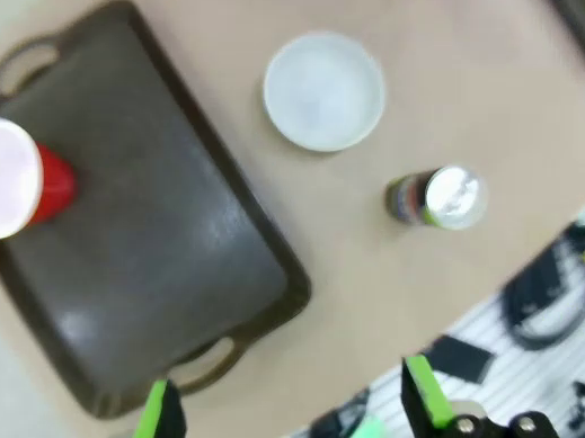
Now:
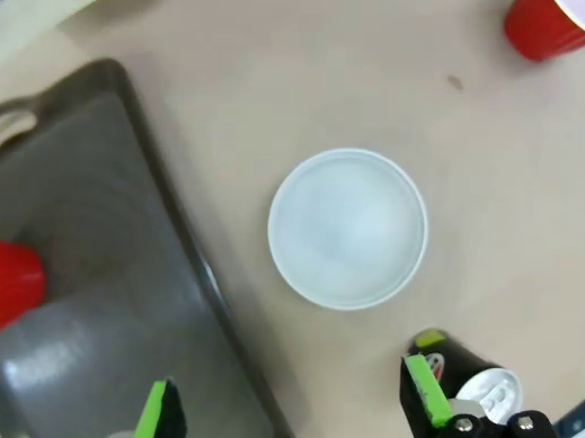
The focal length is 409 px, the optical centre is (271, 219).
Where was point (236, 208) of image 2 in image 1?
[233, 96]
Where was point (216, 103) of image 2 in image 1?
[209, 21]
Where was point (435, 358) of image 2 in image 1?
[407, 182]
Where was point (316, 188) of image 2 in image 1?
[294, 73]
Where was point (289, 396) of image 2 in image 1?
[295, 245]
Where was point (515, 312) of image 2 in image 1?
[468, 161]
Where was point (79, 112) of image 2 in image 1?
[95, 41]
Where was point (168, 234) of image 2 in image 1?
[181, 122]
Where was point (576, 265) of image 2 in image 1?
[513, 124]
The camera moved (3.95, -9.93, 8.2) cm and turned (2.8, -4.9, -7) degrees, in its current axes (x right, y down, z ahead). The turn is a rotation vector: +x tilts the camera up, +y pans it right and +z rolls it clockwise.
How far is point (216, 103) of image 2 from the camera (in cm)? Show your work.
Same point in image 1: (209, 21)
Lens distortion: too large to triangulate
Estimated depth ≈ 33.3 cm
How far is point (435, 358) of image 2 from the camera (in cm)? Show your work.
Same point in image 1: (407, 182)
Lens distortion: too large to triangulate
Estimated depth ≈ 26.2 cm
